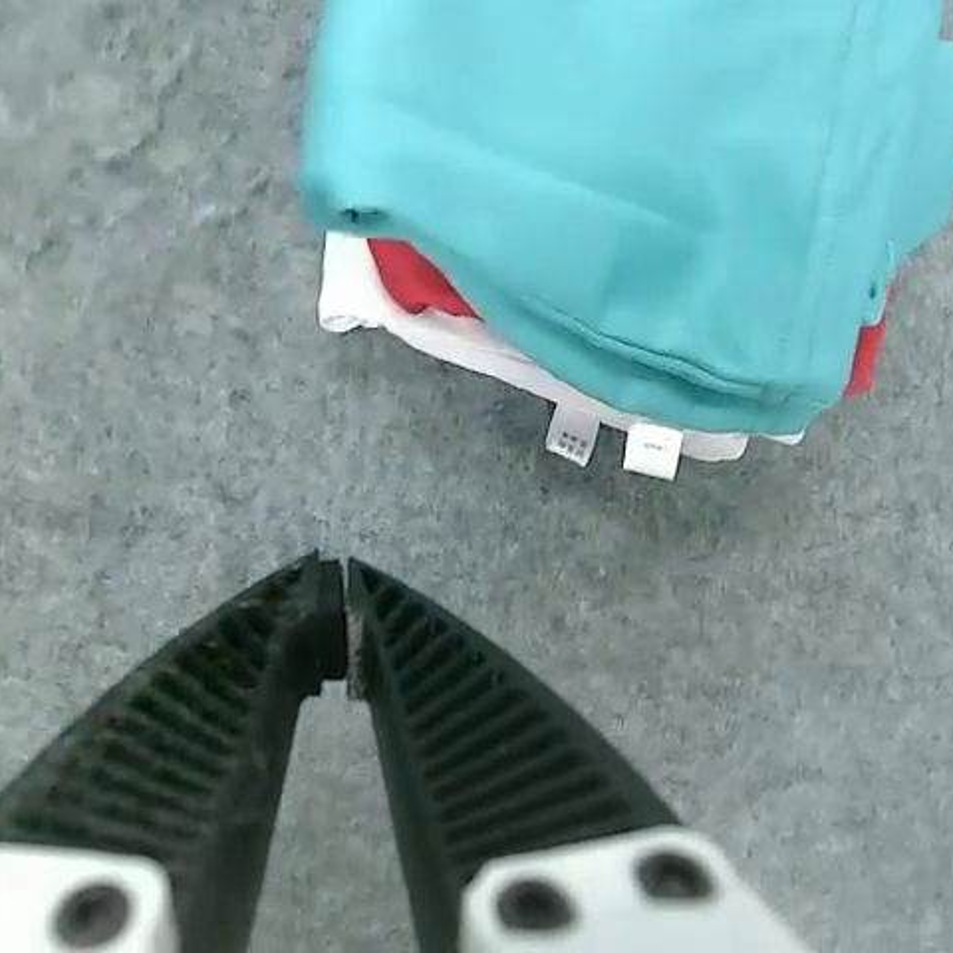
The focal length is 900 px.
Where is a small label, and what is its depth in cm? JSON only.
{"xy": [654, 447], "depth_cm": 23.5}
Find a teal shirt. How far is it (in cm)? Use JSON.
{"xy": [676, 193], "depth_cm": 22.3}
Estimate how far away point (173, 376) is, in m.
0.247
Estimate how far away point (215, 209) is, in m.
0.256
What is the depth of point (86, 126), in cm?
24.8
